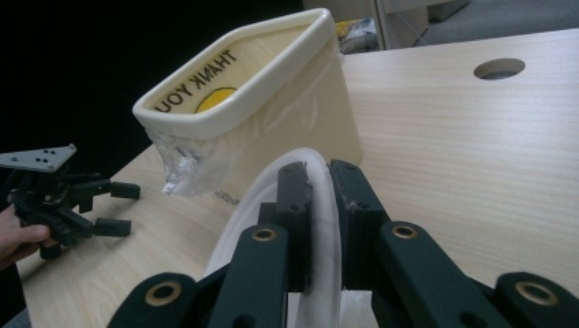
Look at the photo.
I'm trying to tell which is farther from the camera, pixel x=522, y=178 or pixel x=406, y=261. pixel x=522, y=178
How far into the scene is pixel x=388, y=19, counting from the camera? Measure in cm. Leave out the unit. 166.1
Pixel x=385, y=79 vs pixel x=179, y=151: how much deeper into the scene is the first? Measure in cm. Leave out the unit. 17.6
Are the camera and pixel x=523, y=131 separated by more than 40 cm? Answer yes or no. no
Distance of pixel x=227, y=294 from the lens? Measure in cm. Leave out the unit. 5.3
